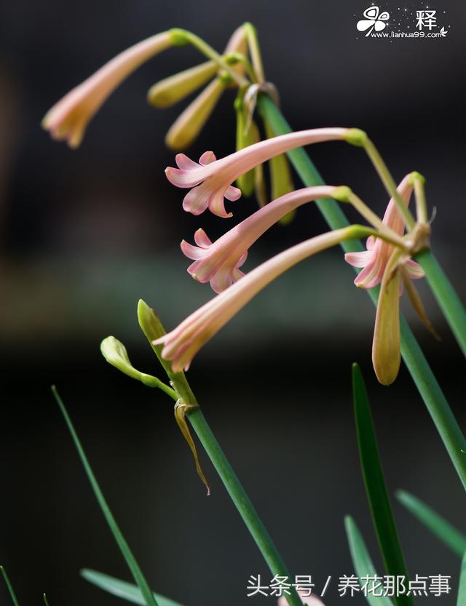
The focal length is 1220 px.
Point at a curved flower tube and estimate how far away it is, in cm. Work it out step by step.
Position in the image: (242, 295)
Edges: (163, 354), (360, 225)
Span in pixels = √((360 - 163)² + (354 - 225)²) = 235 px
True span ≈ 5.6 cm
Depth = focal length × true span / span in pixels = 1220 × 5.6 / 235 = 29.1 cm
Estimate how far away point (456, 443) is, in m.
0.32
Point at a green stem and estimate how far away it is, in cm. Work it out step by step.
Position in the image: (389, 182)
Edges: (365, 139), (412, 228)
Span in pixels = √((412 - 365)² + (228 - 139)²) = 101 px
True span ≈ 2.3 cm
Depth = focal length × true span / span in pixels = 1220 × 2.3 / 101 = 27.8 cm
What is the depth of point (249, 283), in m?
0.29
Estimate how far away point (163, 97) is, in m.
0.43
